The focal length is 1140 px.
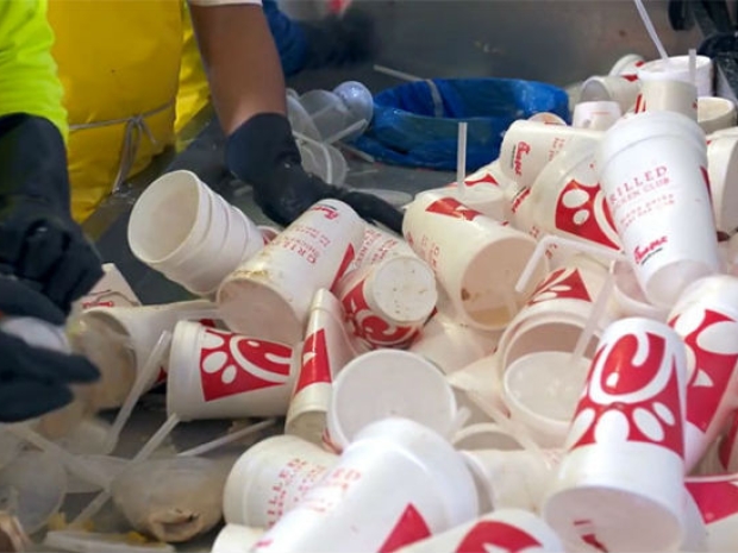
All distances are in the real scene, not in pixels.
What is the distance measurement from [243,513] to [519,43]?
1.93 m

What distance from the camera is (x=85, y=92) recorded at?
2033 millimetres

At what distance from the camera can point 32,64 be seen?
4.77ft

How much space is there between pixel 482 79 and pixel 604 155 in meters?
1.35

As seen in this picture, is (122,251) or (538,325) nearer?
(538,325)

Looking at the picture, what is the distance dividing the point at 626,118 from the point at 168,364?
56cm

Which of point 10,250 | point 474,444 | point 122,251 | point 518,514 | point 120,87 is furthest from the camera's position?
point 120,87

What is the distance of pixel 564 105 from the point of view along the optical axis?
221cm

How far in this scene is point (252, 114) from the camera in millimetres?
1996

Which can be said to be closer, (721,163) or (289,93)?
(721,163)

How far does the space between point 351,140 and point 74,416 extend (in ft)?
4.08

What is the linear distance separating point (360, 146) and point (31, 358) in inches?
53.5

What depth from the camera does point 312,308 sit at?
1.24 metres

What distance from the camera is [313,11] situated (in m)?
2.79

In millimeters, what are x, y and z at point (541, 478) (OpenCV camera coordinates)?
(137, 161, 903)

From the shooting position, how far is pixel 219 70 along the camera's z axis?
209 cm

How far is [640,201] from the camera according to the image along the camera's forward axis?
3.57ft

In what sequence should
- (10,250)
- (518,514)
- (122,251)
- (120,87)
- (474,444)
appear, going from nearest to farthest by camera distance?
(518,514) < (474,444) < (10,250) < (122,251) < (120,87)

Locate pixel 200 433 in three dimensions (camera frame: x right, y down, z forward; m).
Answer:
(-0.18, 0.17, 1.25)

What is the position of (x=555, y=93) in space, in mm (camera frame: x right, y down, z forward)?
(374, -368, 2273)

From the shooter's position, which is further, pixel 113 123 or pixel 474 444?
pixel 113 123

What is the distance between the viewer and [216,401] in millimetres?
1230

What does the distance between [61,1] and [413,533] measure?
148 cm
